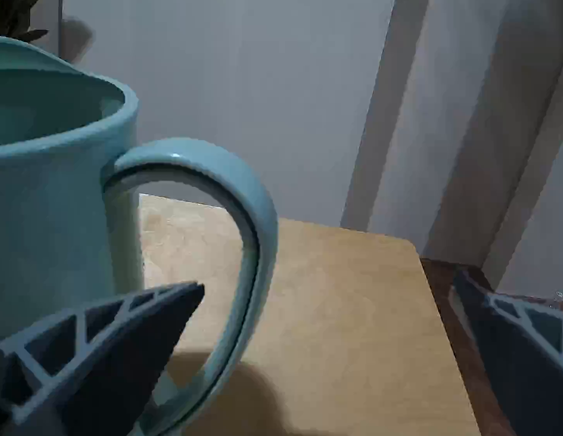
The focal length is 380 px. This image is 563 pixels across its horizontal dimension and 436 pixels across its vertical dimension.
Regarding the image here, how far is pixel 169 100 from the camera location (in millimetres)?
1553

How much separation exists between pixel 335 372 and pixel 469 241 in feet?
5.528

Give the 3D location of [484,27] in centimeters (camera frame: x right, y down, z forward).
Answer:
(78.1, -73.5, 129.1)

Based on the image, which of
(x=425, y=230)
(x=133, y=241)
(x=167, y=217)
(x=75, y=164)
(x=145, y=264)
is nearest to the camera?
(x=75, y=164)

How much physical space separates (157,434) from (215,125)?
4.931 ft

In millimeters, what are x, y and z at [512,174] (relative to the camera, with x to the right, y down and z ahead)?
(1033, -185, 1561)

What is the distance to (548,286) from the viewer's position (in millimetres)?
1592

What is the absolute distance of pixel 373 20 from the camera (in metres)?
1.162

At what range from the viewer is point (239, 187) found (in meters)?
0.117

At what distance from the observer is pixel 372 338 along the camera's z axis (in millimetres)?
333

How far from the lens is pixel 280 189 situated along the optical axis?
1503 millimetres

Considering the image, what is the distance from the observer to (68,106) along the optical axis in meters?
0.171

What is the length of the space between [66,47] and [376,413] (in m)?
1.774

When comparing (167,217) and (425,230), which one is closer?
(167,217)

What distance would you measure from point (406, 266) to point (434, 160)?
128.4 cm

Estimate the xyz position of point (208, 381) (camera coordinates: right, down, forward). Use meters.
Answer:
(-0.032, 0.071, 0.167)

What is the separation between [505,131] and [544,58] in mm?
341

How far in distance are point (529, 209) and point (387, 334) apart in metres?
1.464

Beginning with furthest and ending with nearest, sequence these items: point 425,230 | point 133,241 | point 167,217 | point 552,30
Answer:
point 425,230 → point 552,30 → point 167,217 → point 133,241

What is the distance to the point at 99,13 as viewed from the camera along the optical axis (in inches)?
55.71

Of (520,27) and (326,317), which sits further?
(520,27)

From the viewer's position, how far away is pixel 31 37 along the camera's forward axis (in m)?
1.262

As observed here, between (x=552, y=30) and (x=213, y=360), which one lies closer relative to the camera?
(x=213, y=360)
